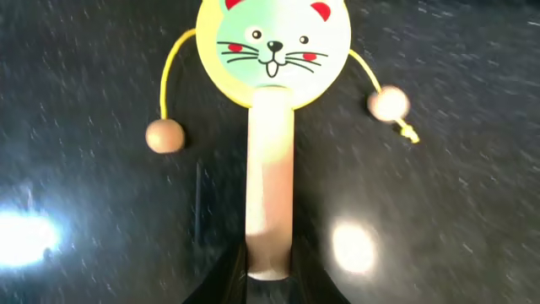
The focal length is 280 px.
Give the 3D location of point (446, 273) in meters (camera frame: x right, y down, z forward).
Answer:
(0.069, 0.046, 0.107)

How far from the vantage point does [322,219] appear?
106 millimetres

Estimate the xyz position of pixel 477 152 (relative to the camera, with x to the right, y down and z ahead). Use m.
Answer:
(0.079, -0.001, 0.105)

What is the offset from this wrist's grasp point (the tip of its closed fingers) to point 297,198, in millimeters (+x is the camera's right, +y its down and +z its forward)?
(10, -12, 8)

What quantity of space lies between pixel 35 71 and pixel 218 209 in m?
0.085

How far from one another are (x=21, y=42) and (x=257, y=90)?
0.090 metres

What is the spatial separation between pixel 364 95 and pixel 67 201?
120mm

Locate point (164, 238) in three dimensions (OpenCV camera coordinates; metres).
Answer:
(-0.040, 0.032, 0.105)

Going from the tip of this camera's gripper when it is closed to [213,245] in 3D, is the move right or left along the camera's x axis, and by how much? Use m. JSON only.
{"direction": "left", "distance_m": 0.022}

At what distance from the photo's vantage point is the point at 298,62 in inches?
3.54

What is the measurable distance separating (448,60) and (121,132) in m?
0.125

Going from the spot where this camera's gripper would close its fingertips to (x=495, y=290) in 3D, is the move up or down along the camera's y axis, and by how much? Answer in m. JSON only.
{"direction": "down", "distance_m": 0.024}

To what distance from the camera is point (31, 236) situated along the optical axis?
105 mm

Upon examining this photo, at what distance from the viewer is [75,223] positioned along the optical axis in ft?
0.344

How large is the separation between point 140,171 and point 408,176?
0.334 ft

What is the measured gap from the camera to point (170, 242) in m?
0.106

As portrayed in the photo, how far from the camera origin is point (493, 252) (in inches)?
4.20

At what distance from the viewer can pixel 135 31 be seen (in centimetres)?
10.0

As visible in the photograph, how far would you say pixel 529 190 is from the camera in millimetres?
106

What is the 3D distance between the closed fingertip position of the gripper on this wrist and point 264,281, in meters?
0.022

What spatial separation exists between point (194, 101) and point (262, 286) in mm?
75

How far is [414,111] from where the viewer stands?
0.340ft
